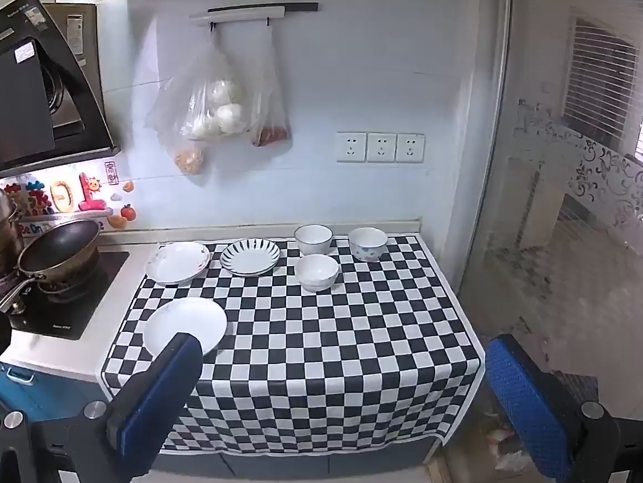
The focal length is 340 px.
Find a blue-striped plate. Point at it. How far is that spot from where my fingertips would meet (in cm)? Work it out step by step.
Where the fingertips would meet: pixel (347, 333), depth ≈ 12.9 cm
Blue-striped plate: pixel (250, 255), depth ≈ 98.2 cm
Ahead = object depth − fingertip depth = 98.2 − 12.9 = 85.3 cm
Right of the fingertips ≈ -27.9 cm
Down from the fingertips ≈ 1.2 cm
Straight-line distance = √(ahead² + right² + down²) = √(85.3² + (-27.9)² + 1.2²) = 89.8 cm
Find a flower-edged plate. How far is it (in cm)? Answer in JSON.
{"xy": [178, 263], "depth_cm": 93.3}
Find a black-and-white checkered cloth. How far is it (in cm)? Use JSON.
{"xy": [346, 349], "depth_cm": 70.6}
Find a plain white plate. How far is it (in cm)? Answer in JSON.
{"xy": [189, 325], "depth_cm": 73.1}
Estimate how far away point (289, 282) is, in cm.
88.7
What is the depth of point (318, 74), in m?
0.827
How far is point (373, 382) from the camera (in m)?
0.646
